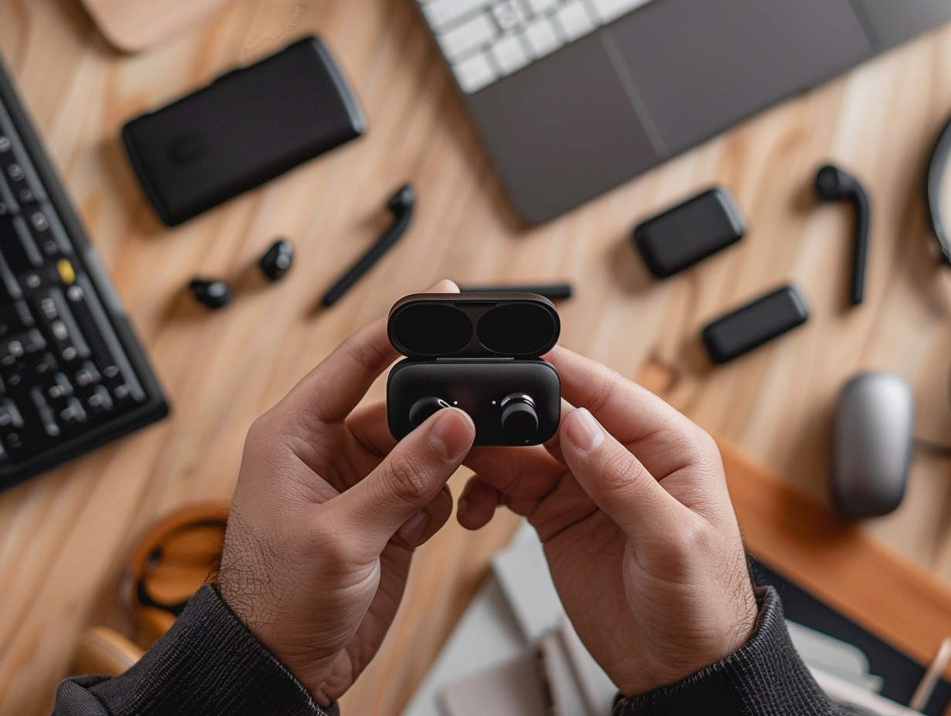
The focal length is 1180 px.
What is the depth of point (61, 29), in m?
0.563
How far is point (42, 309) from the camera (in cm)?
52.8
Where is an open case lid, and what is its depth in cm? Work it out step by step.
Pixel: (474, 326)
Opposite edges: (386, 326), (560, 324)
Size in pixels = √((560 - 386)² + (326 - 324)²) = 174 px
Physical size ≈ 6.3 cm
Distance = focal length × physical size / size in pixels = 1180 × 6.3 / 174 = 42.7 cm
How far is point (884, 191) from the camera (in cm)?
59.4
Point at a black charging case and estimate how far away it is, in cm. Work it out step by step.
Pixel: (475, 364)
Opposite edges: (390, 342), (560, 385)
Size in pixels = √((560 - 390)² + (385 - 342)²) = 175 px
Physical size ≈ 6.4 cm
Distance = focal length × physical size / size in pixels = 1180 × 6.4 / 175 = 43.2 cm
